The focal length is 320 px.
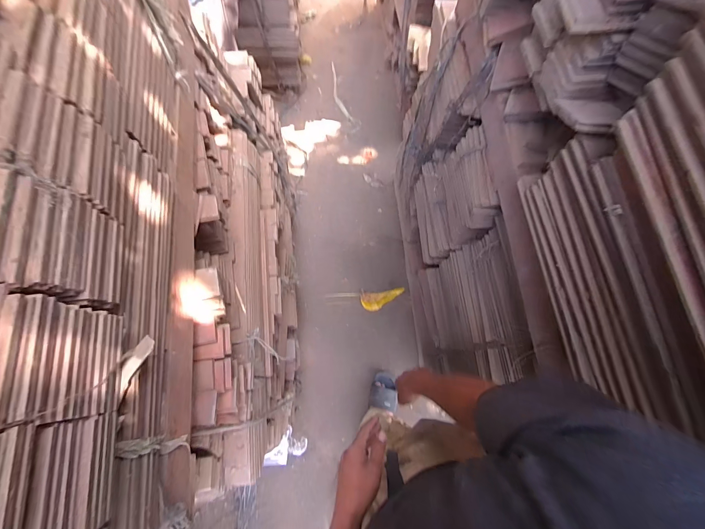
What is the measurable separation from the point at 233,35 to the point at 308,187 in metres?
0.674

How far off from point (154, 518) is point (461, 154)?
2.831 ft

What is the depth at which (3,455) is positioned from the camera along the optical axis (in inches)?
8.69

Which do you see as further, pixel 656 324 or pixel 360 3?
pixel 360 3

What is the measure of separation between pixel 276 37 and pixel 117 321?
1.609m

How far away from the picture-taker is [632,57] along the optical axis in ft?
1.140

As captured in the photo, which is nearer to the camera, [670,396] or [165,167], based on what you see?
[670,396]

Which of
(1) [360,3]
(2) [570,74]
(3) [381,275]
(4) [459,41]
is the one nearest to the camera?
(2) [570,74]

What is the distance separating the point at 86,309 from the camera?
0.297 meters

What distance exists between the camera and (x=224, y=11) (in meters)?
1.054

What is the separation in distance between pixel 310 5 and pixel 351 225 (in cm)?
161.1

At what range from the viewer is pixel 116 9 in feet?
1.428

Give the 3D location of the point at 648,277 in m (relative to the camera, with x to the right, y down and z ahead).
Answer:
(0.281, 0.013, 0.308)

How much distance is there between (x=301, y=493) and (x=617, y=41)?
1.528 metres

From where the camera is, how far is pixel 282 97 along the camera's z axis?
1816 millimetres

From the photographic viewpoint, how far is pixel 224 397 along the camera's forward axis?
58.9 centimetres

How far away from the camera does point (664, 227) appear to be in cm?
27.0

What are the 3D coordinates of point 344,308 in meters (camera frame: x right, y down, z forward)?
(-0.038, 0.201, 1.466)

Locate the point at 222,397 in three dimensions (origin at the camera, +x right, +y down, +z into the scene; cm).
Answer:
(-23.5, 24.2, 58.8)

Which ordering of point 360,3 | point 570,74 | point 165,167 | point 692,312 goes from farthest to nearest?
point 360,3 > point 165,167 > point 570,74 > point 692,312

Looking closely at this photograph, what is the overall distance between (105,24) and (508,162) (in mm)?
665

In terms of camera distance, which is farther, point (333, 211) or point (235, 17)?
point (333, 211)

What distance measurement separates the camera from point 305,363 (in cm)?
140.0
